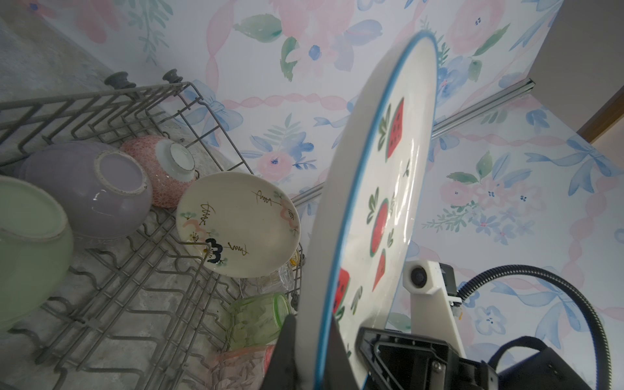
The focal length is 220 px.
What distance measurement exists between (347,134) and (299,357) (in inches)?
2.48

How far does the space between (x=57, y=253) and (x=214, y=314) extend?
23.9 centimetres

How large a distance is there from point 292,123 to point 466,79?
21.68 inches

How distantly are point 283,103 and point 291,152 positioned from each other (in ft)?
0.586

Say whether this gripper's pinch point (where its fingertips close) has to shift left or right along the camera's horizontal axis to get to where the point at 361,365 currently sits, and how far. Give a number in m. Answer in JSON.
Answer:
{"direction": "right", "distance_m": 0.043}

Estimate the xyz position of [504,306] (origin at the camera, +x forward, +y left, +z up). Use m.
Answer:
(0.579, -0.527, -0.262)

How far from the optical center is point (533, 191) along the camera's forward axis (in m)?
0.638

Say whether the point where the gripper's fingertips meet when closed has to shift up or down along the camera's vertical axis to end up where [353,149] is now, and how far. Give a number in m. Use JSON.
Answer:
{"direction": "up", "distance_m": 0.065}

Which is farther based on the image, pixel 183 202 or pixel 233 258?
pixel 233 258

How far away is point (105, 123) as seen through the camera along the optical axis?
325 mm

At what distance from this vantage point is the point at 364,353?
0.159 meters

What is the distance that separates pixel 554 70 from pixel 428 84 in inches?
35.30

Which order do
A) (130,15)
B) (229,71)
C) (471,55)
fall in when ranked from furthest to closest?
(471,55) → (229,71) → (130,15)

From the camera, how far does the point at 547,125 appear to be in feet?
2.225

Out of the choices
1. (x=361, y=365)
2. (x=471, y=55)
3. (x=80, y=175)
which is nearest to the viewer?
(x=361, y=365)

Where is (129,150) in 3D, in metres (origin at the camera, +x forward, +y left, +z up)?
(0.309, 0.251, 0.066)

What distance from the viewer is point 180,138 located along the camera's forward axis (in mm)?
469

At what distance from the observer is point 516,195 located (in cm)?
65.2

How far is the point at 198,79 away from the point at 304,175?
469 mm

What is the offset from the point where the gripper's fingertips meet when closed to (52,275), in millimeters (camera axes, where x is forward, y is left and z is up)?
(63, 183, 0)

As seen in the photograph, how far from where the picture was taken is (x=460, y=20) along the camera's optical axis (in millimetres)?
519

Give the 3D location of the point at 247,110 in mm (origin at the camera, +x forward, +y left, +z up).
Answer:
(547, 148, 211)

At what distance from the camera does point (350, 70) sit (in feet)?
1.772

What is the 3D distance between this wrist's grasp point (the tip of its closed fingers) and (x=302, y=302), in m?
0.040

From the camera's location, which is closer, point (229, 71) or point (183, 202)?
point (183, 202)

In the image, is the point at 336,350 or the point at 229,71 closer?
the point at 336,350

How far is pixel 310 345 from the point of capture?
0.201 ft
